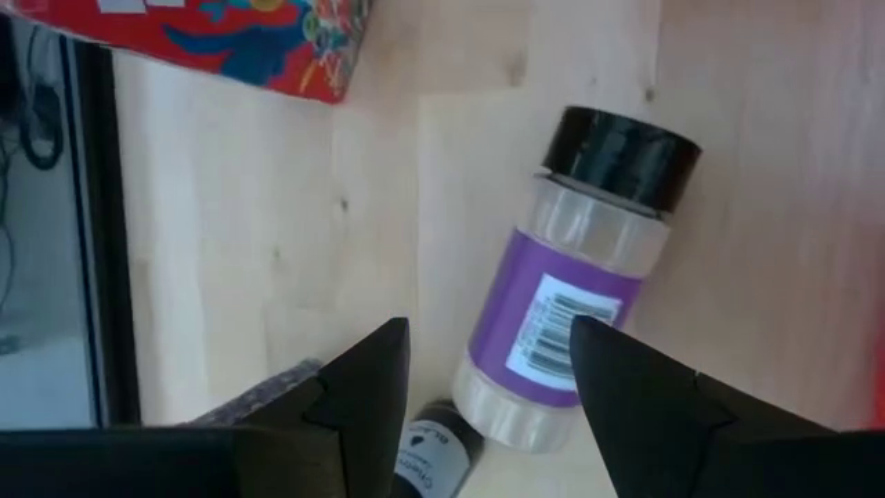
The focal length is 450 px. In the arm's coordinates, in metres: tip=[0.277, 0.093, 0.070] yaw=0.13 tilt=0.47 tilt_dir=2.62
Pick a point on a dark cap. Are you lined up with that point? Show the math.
Dark cap: pixel (628, 158)
Spot straight below the gripper: (513, 311)
Offset right in the image ~ 0.031 m
Offset up in the image ~ 0.043 m
Image right, in the arm's axes = (cos(yaw), sin(yaw)) = (cos(0.13), sin(0.13)) = (0.992, 0.130)
Image up, in the arm's axes = (-sin(yaw), cos(yaw)) = (-0.130, 0.992)
Move = offset right * image right + offset up * image up = 0.031 * (0.992, 0.130) + 0.043 * (-0.130, 0.992) = (0.025, 0.047) m
Goal = tip + move = (0.277, 0.093) + (0.025, 0.047) = (0.302, 0.140) m
Distance to move = sqrt(0.025**2 + 0.047**2) = 0.053 m
Lined up (within 0.02 m)? 0.053 >= 0.02, so no
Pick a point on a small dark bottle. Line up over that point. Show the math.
Small dark bottle: pixel (440, 443)
Spot straight below the gripper: (513, 311)
Offset right in the image ~ -0.034 m
Offset up in the image ~ -0.059 m
Image right, in the arm's axes = (cos(yaw), sin(yaw)) = (cos(0.13), sin(0.13)) = (0.992, 0.130)
Image up, in the arm's axes = (-sin(yaw), cos(yaw)) = (-0.130, 0.992)
Move = offset right * image right + offset up * image up = -0.034 * (0.992, 0.130) + (-0.059) * (-0.130, 0.992) = (-0.026, -0.063) m
Goal = tip + move = (0.277, 0.093) + (-0.026, -0.063) = (0.251, 0.030) m
Distance to move = sqrt((-0.026)**2 + (-0.063)**2) = 0.068 m
Lined up before moving (within 0.02 m)? 0.068 >= 0.02, so no
